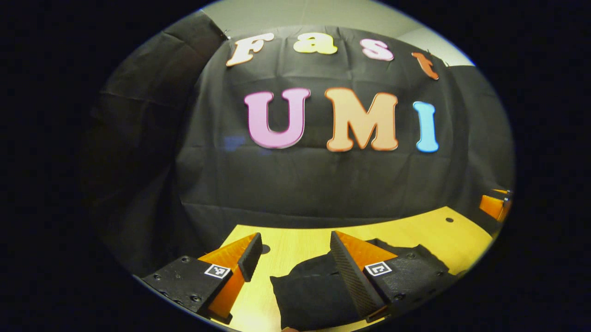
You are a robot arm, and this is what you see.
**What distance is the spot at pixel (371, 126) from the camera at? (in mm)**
The depth is 521 mm.

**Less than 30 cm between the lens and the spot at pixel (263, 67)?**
no

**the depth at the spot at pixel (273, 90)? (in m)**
Approximately 0.559 m.

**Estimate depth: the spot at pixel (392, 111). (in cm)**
The spot at pixel (392, 111) sits about 48.8 cm away.

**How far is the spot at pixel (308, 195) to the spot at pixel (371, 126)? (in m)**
roughly 0.427 m

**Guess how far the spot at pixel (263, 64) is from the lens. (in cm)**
Around 54.7 cm.

